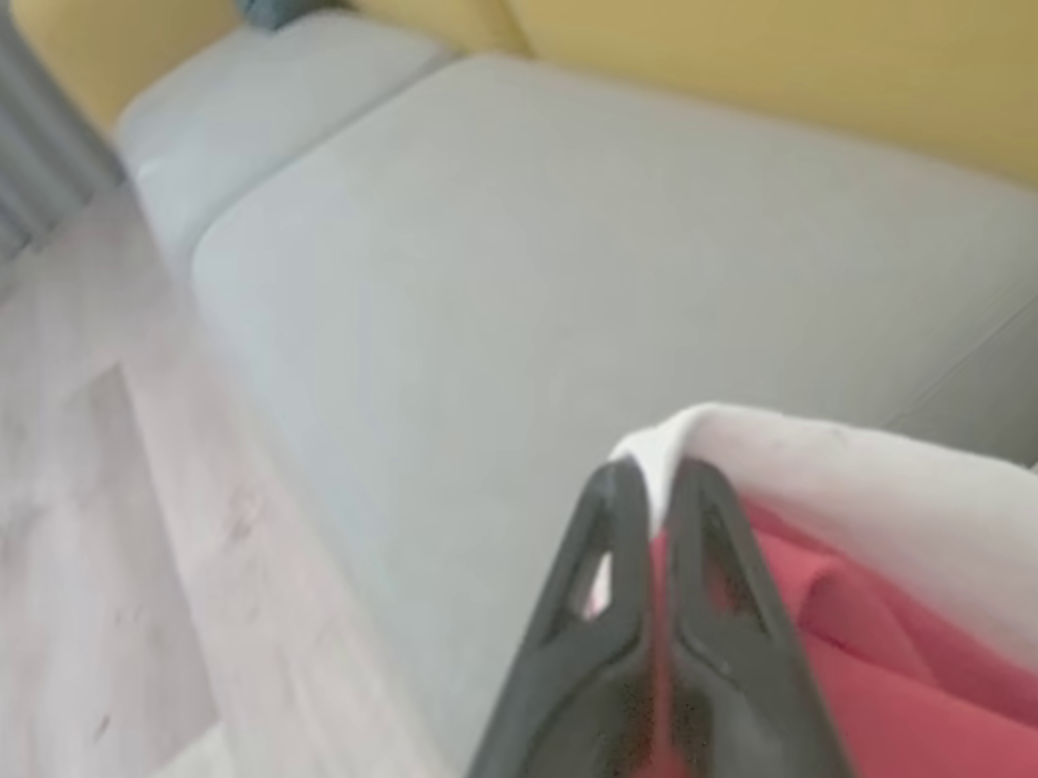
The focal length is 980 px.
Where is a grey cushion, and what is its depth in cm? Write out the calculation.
Location: (569, 255)
Edge pixels: (303, 495), (930, 162)
Span in the image = √((930 − 303)² + (495 − 162)²) = 710 px
Physical span ≈ 57.3 cm
Distance = focal length × physical span ÷ span in the image = 980 × 57.3 ÷ 710 = 79.1 cm
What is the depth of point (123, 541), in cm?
153.1
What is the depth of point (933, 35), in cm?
74.4
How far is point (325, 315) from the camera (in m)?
0.963
